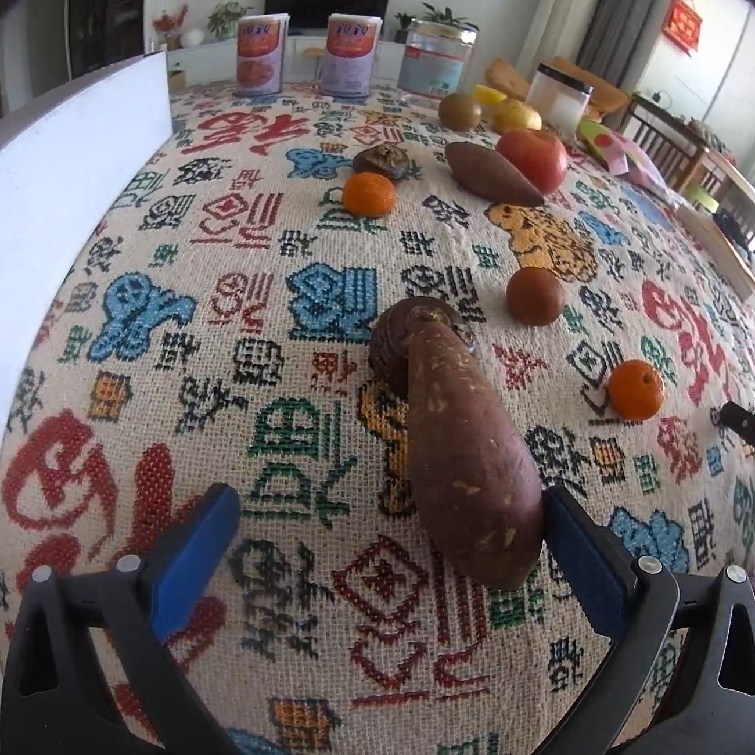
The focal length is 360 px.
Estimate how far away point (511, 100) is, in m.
0.32
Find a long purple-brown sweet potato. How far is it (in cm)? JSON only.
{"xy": [465, 453], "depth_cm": 9.1}
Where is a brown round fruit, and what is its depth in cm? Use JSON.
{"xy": [535, 294], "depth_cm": 16.2}
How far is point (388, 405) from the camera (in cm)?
14.3
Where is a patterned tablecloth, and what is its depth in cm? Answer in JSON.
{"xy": [286, 244], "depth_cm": 18.1}
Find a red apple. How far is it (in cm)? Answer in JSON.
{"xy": [533, 151], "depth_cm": 22.8}
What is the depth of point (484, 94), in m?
0.35
